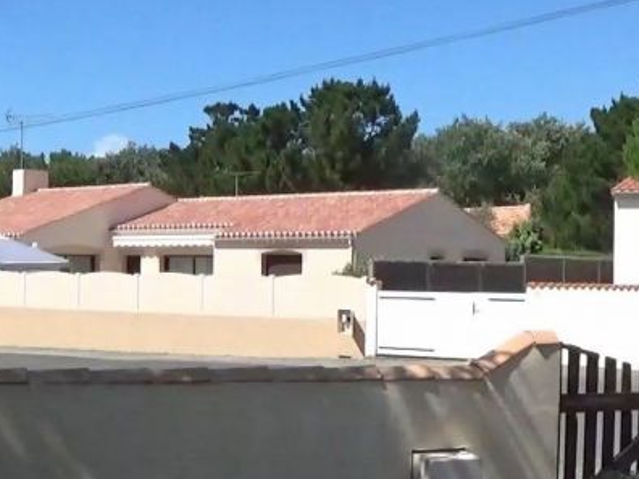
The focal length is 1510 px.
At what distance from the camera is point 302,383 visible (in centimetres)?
758

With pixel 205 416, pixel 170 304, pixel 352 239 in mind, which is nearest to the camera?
pixel 205 416

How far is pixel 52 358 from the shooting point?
101 feet

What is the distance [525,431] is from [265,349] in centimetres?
2382

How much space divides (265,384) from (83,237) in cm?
4096

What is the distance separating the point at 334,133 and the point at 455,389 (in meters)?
49.8

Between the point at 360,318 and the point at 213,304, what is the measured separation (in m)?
4.04

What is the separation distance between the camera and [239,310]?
32.7m

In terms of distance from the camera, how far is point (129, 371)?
7.21m

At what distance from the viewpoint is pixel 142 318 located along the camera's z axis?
112 ft

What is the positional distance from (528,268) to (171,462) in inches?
1144

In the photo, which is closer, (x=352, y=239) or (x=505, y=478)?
(x=505, y=478)

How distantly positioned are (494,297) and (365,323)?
3.84m

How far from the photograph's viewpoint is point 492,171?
74.3 m

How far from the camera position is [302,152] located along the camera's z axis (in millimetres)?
58769

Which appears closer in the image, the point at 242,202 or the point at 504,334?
the point at 504,334

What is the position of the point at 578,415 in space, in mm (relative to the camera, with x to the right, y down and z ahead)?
(1493, 1017, 8804)

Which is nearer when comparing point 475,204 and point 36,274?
point 36,274

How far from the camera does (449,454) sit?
26.3 feet

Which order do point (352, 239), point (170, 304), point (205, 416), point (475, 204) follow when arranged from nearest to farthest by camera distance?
1. point (205, 416)
2. point (170, 304)
3. point (352, 239)
4. point (475, 204)

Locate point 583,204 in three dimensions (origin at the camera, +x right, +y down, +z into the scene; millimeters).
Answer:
(7568, -1016, 43922)

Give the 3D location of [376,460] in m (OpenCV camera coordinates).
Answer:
(0.30, 1.14, 7.81)

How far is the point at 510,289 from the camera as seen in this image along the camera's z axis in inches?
1322
